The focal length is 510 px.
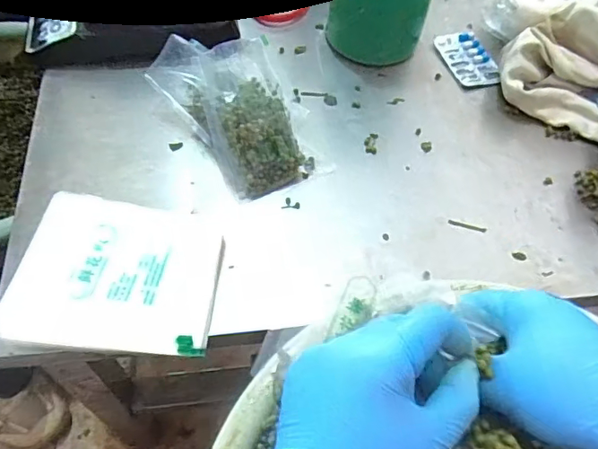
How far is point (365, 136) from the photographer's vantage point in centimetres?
50.2

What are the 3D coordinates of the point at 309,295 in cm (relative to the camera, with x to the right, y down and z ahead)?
(0.8, 5.6, 39.9)

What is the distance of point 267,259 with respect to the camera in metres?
0.418

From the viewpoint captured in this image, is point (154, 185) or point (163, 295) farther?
point (154, 185)

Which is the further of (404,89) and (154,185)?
(404,89)

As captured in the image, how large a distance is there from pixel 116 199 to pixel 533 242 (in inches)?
14.05

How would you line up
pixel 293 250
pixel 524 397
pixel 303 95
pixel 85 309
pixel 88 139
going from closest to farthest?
pixel 524 397
pixel 85 309
pixel 293 250
pixel 88 139
pixel 303 95

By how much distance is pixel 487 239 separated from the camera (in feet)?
1.448

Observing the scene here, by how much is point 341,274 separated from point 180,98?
0.734 ft

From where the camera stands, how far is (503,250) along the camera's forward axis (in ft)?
1.427

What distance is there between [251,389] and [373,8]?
1.287ft

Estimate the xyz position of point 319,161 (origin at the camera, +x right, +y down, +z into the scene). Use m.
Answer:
(0.019, -0.059, 0.480)

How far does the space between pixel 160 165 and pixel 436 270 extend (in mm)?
261

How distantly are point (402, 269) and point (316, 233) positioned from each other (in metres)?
0.077

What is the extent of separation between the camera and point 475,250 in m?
0.433

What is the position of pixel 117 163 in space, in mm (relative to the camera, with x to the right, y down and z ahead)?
(-165, -55, 464)

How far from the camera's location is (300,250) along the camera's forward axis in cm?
42.5

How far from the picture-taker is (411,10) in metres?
0.540

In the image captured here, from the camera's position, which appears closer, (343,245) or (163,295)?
(163,295)

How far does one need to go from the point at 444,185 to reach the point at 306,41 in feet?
0.777

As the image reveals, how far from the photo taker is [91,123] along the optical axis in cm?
48.8

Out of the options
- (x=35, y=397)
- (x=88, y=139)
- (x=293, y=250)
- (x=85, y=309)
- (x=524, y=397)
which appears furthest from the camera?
(x=35, y=397)

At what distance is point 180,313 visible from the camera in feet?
1.203
